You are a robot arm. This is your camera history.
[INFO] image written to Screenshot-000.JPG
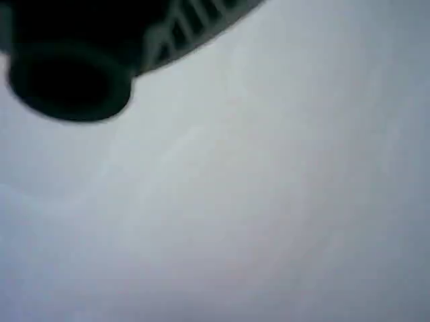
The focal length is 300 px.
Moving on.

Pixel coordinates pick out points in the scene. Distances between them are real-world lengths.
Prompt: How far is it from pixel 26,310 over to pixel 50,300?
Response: Just about 21 millimeters.

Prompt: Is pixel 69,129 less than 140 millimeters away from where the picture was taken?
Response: no

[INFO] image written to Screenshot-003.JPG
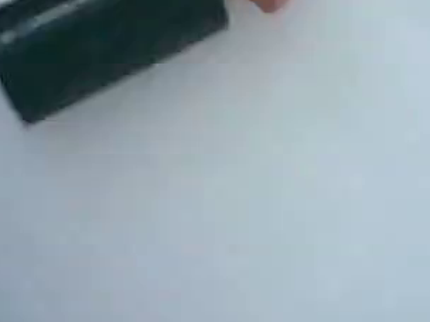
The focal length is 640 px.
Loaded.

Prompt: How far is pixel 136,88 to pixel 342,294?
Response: Close to 110 millimeters.

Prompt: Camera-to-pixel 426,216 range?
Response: Roughly 254 millimeters.

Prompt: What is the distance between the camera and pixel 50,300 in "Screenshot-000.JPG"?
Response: About 255 millimeters from the camera.

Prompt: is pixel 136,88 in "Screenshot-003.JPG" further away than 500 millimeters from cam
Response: no

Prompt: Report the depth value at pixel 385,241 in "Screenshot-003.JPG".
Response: Somewhere near 252 millimeters.

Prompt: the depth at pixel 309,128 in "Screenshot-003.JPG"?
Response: The camera is 249 millimeters from pixel 309,128 in "Screenshot-003.JPG".

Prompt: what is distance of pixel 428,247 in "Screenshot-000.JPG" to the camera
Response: It's about 279 millimeters away.

